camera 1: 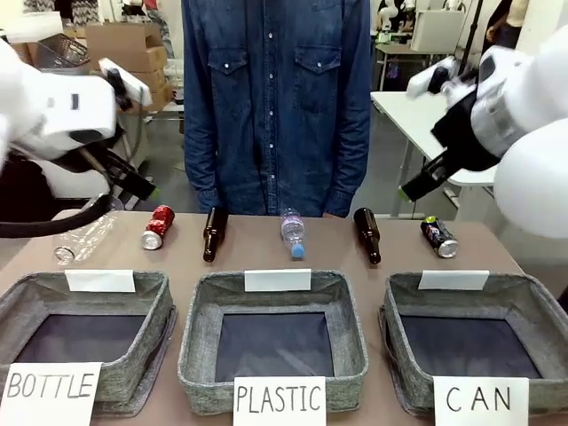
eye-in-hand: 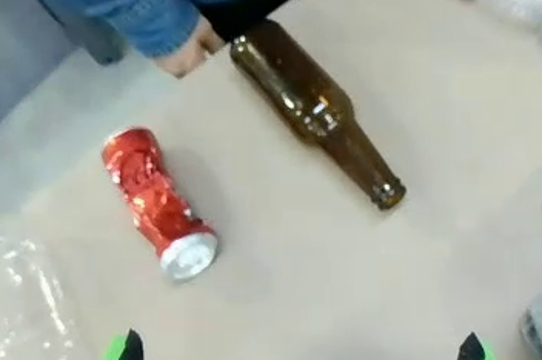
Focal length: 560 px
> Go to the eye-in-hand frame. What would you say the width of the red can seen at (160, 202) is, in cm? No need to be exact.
4 cm
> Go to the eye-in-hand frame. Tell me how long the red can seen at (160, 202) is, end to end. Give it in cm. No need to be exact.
14 cm
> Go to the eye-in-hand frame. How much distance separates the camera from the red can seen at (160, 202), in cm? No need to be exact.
44 cm
